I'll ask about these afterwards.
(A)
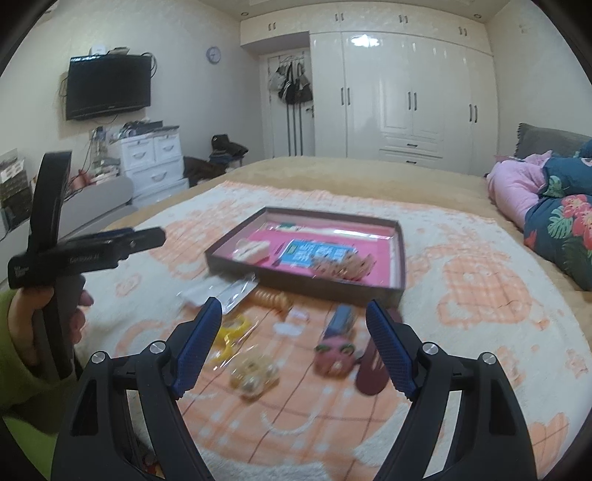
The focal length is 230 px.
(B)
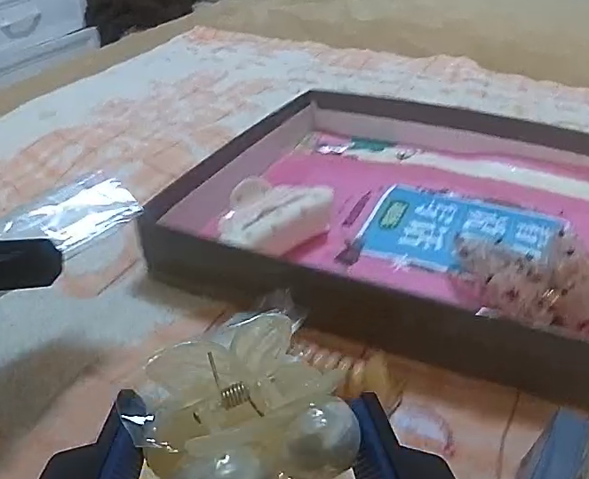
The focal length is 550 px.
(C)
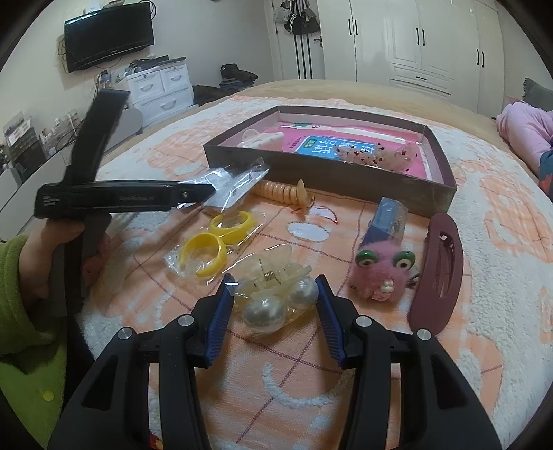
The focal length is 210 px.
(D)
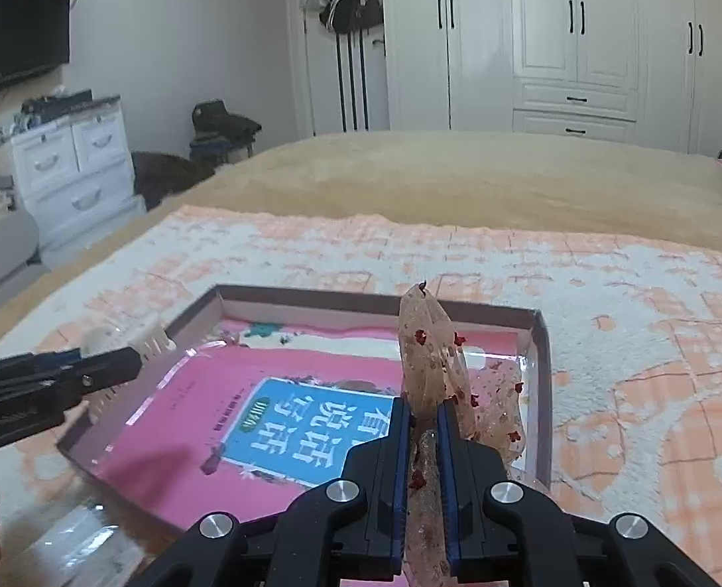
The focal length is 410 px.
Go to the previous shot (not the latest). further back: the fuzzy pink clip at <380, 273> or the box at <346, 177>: The box.
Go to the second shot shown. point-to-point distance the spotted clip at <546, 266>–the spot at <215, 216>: 20 cm.
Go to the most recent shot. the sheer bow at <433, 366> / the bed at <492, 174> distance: 80 cm.
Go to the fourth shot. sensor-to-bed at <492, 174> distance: 83 cm.
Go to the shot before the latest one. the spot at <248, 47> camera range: 209 cm.
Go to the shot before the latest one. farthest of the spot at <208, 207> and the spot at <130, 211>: The spot at <208, 207>.
